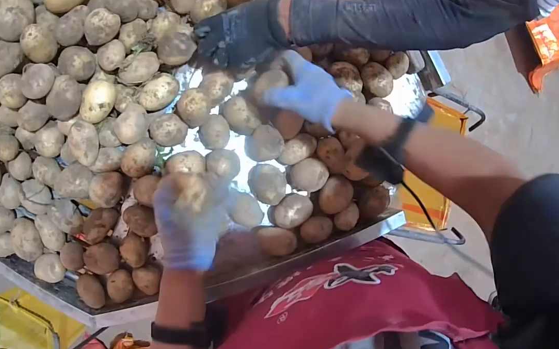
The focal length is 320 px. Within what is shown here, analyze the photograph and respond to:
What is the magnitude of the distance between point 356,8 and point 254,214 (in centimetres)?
32.7

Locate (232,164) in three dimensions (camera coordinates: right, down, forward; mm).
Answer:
(-70, -15, 474)

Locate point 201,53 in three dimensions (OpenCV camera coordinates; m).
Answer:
(-0.109, -0.171, 0.417)

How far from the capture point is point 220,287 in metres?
0.501

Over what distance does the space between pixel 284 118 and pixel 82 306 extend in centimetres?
46.8

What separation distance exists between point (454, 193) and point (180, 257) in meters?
0.311

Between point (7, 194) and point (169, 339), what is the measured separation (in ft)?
1.207

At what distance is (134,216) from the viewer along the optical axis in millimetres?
429

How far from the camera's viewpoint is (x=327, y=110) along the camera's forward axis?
37.8 cm

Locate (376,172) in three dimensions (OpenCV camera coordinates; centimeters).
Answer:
(14.0, -0.1, 44.4)

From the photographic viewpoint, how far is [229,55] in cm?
40.7

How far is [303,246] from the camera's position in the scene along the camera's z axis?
51.3cm

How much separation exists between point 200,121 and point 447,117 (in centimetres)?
54.3

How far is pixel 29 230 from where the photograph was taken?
0.395 m

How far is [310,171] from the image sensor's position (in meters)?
0.486

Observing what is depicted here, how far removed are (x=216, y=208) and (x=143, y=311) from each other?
22.0cm

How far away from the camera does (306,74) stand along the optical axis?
393 mm

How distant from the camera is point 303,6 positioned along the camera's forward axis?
34.8cm
